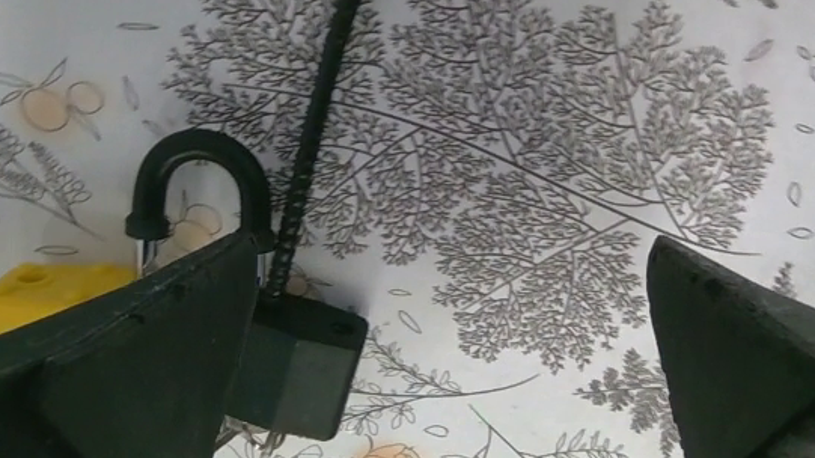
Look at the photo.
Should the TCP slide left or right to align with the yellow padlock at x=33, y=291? left
